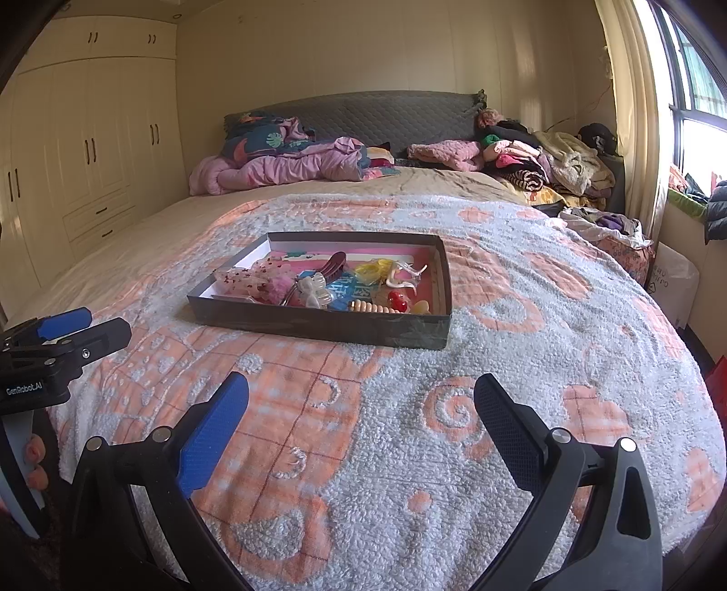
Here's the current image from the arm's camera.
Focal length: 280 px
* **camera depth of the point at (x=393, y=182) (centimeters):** 114
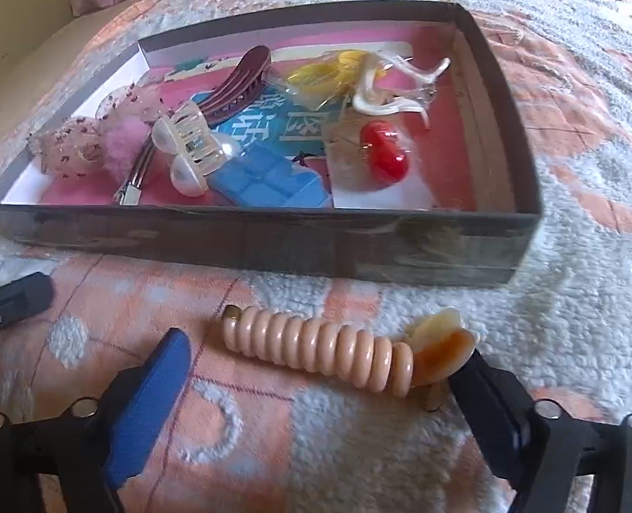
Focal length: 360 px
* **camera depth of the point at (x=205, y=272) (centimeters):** 14
